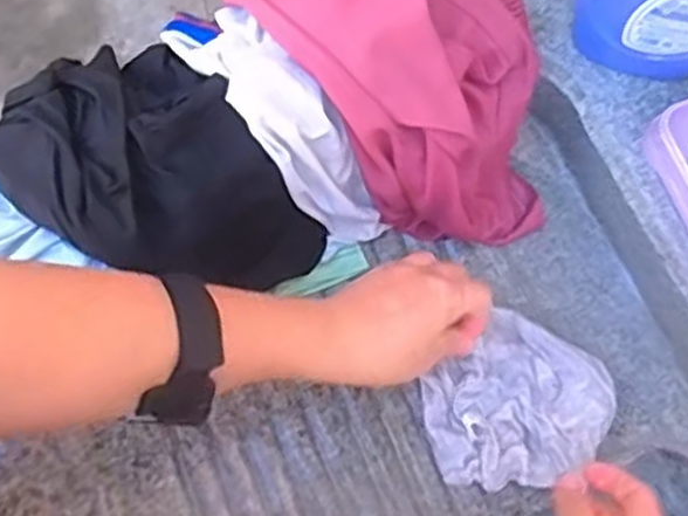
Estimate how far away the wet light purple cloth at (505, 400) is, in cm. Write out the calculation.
Edges: (419, 400), (617, 400)
Real span ≈ 13.3 cm
Span in the image = 617 − 419 = 198 px
Focal length ≈ 850 px
Distance = focal length × real span / span in the image = 850 × 13.3 / 198 = 57.1 cm
